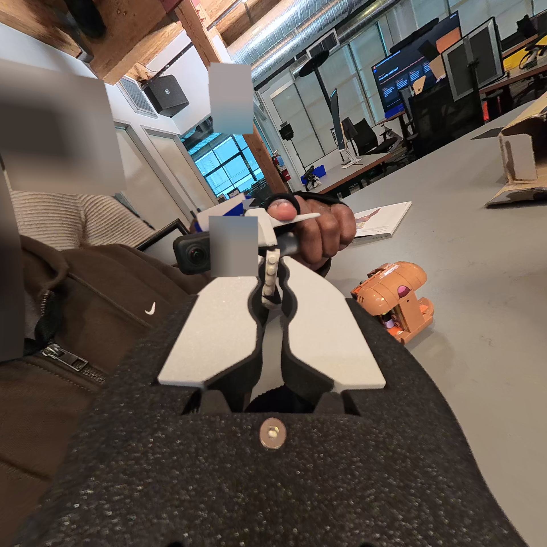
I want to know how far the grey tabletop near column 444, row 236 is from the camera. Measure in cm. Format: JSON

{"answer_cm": 31.2}

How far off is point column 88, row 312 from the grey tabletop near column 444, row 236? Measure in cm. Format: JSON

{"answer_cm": 44.7}

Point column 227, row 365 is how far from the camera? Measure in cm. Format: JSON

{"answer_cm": 6.8}

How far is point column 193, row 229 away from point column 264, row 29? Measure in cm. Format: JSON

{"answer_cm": 461.3}

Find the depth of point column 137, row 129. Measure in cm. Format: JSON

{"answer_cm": 296.5}

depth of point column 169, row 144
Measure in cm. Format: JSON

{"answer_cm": 374.9}

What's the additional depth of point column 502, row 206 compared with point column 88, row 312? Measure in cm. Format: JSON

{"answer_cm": 5.1}

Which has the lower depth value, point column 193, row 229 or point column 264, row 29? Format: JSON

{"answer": "point column 193, row 229"}

